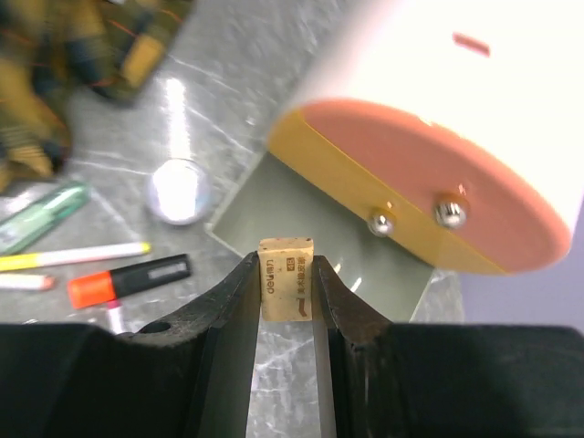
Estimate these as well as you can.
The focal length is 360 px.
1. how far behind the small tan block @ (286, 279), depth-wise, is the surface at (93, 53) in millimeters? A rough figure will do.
The range offset of the surface at (93, 53) beyond the small tan block @ (286, 279) is 170 mm.
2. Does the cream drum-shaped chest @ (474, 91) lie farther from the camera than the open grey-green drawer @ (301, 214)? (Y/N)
N
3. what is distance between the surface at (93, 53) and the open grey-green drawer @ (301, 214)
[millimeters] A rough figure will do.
In the real scene, the surface at (93, 53) and the open grey-green drawer @ (301, 214) are separated by 253 mm, point to point.
